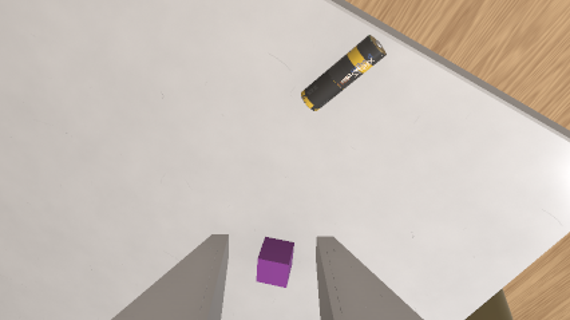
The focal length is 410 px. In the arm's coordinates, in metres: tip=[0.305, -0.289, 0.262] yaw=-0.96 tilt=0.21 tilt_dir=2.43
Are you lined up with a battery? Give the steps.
Battery: at (343, 72)
Spot straight below the gripper: (337, 37)
Error right in the picture ≈ 0.006 m
Error up in the picture ≈ -0.020 m
Picture right, in the arm's axes = (cos(yaw), sin(yaw)) = (cos(-0.96), sin(-0.96)) = (0.574, -0.819)
Picture up, in the arm's axes = (-sin(yaw), cos(yaw)) = (0.819, 0.574)
Move = error right · picture right + error up · picture up = 0.006 · (0.574, -0.819) + (-0.020) · (0.819, 0.574) = (-0.013, -0.016) m
Goal = tip + move = (0.305, -0.289) + (-0.013, -0.016) = (0.292, -0.305) m
Distance to move = √((-0.013)² + (-0.016)²) = 0.021 m
Lined up (within 0.02 m)? 0.021 ≥ 0.02, so no
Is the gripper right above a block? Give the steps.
Block: at (274, 261)
Spot straight below the gripper: (337, 37)
Error right in the picture ≈ -0.036 m
Error up in the picture ≈ -0.192 m
Picture right, in the arm's axes = (cos(yaw), sin(yaw)) = (cos(-0.96), sin(-0.96)) = (0.574, -0.819)
Picture up, in the arm's axes = (-sin(yaw), cos(yaw)) = (0.819, 0.574)
Move = error right · picture right + error up · picture up = -0.036 · (0.574, -0.819) + (-0.192) · (0.819, 0.574) = (-0.178, -0.081) m
Goal = tip + move = (0.305, -0.289) + (-0.178, -0.081) = (0.127, -0.370) m
Distance to move = √((-0.178)² + (-0.081)²) = 0.196 m
Lined up (within 0.02 m)? 0.196 ≥ 0.02, so no
